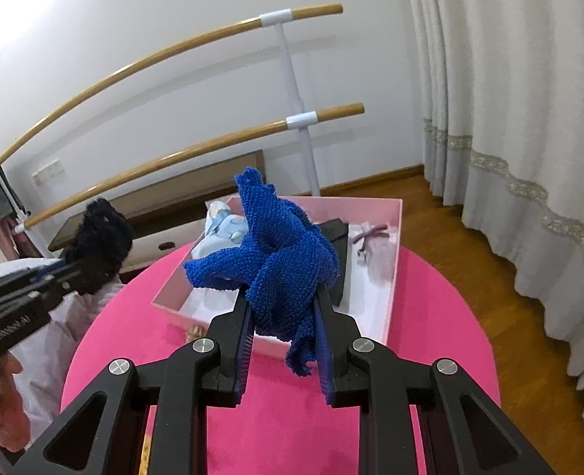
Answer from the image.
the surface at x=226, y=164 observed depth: 60 in
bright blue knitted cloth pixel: x=280, y=257
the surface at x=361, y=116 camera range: 59 in
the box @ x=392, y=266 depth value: 13 in
